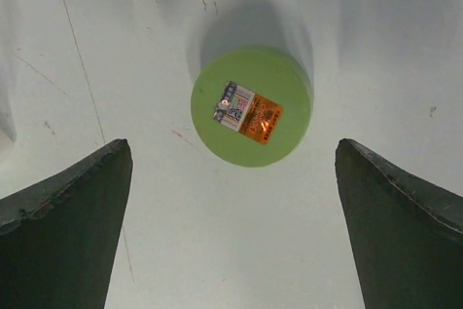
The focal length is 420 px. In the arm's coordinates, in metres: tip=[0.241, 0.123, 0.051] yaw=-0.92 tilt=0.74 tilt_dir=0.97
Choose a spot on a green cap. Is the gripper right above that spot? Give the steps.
Green cap: at (252, 106)
Going straight down, the gripper lands at: (249, 133)
Error right in the picture ≈ 0.002 m
Error up in the picture ≈ 0.011 m
Picture right, in the arm's axes = (cos(yaw), sin(yaw)) = (cos(-0.92), sin(-0.92)) = (0.606, -0.796)
Picture up, in the arm's axes = (-sin(yaw), cos(yaw)) = (0.796, 0.606)
Move = error right × picture right + error up × picture up = 0.002 × (0.606, -0.796) + 0.011 × (0.796, 0.606) = (0.010, 0.005) m
New position = tip + move = (0.241, 0.123) + (0.010, 0.005) = (0.251, 0.128) m
Distance to move = √(0.010² + 0.005²) = 0.011 m
Lined up (within 0.02 m)? 0.011 < 0.02, so yes
